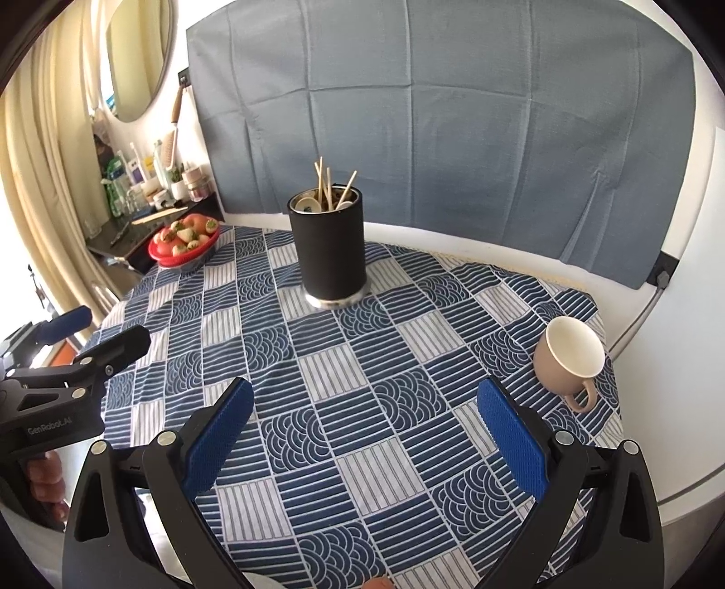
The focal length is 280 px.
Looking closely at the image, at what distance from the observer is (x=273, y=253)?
56.6cm

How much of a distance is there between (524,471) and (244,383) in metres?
0.11

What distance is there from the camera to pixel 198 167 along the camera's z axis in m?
0.66

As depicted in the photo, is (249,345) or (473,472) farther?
(249,345)

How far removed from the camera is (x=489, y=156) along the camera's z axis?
41.6 centimetres

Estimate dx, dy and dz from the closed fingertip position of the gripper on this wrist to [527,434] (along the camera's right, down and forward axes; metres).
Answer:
(0.051, 0.005, -0.061)

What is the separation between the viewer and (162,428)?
0.29 m

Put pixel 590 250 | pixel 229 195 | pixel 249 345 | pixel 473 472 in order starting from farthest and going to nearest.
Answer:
pixel 229 195
pixel 590 250
pixel 249 345
pixel 473 472

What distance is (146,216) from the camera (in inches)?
27.12

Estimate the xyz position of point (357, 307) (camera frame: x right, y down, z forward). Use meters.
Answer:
(-0.006, 0.010, 0.441)

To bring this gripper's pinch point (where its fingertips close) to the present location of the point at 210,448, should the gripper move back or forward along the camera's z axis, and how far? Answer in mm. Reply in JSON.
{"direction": "back", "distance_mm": 58}

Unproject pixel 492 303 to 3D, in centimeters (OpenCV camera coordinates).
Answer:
(21.4, 0.5, 42.2)

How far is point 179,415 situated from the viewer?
0.31 m

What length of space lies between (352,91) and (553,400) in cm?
60.9

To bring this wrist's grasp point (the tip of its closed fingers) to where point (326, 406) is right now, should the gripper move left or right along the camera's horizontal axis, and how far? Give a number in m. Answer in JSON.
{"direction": "left", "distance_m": 0.043}

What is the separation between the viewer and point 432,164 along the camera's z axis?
471 millimetres

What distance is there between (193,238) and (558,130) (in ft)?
2.43

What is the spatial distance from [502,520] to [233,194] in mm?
912

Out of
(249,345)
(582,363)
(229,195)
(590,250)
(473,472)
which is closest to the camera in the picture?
(473,472)

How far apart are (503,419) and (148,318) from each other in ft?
1.98

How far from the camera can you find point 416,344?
38.2 cm

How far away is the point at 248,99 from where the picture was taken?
0.49 m

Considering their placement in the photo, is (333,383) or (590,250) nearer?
(333,383)

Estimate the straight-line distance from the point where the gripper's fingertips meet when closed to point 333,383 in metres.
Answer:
0.23

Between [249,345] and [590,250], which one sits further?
[590,250]

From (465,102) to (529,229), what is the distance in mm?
275

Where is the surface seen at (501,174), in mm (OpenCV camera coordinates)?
(258, -232, 427)
